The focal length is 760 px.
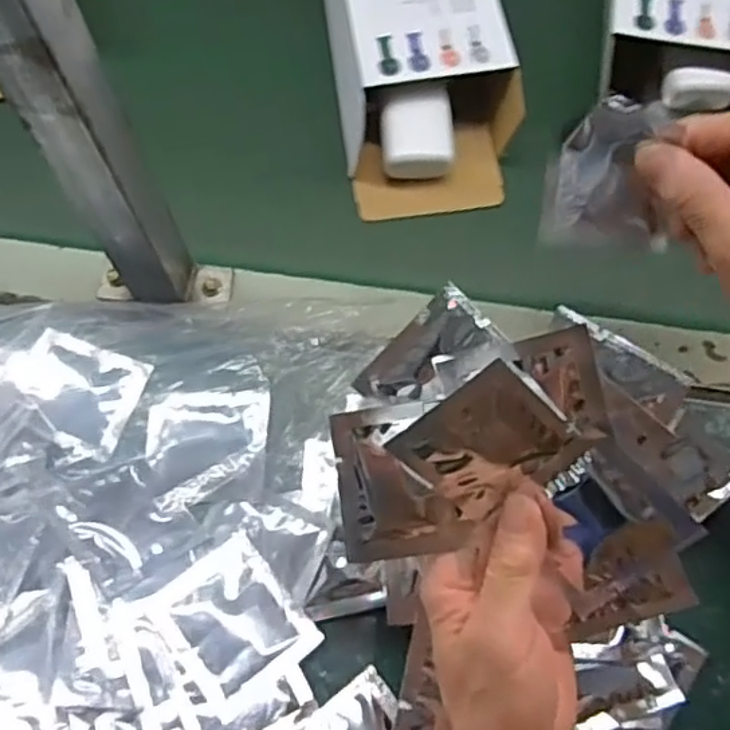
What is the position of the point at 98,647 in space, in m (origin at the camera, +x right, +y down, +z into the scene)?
(-0.128, 0.136, 0.363)

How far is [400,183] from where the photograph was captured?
19.66 inches

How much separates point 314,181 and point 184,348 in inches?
11.30

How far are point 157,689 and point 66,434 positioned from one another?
0.153 m

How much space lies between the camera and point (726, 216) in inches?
12.74

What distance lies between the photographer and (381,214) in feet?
1.618

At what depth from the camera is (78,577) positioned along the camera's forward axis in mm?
376

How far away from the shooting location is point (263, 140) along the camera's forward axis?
675mm

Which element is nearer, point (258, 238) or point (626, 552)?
point (626, 552)

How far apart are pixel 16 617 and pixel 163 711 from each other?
0.082 metres

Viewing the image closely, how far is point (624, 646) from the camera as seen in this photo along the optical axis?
378 mm

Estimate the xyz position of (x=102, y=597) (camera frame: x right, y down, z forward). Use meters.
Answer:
(-0.130, 0.116, 0.375)

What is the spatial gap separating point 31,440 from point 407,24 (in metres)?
0.341

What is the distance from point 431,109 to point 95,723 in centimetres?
39.7

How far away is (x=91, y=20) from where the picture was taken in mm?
617

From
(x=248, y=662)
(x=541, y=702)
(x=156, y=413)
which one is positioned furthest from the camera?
(x=156, y=413)

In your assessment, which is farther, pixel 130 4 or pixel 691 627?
pixel 130 4

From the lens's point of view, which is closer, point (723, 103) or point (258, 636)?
point (258, 636)

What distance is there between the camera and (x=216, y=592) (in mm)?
387

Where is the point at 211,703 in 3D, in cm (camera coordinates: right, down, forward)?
(-7.3, 16.2, 36.1)

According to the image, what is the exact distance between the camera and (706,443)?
41.2 cm

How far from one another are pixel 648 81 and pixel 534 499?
13.52 inches

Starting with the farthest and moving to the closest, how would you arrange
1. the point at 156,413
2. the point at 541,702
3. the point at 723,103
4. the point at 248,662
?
the point at 723,103
the point at 156,413
the point at 248,662
the point at 541,702
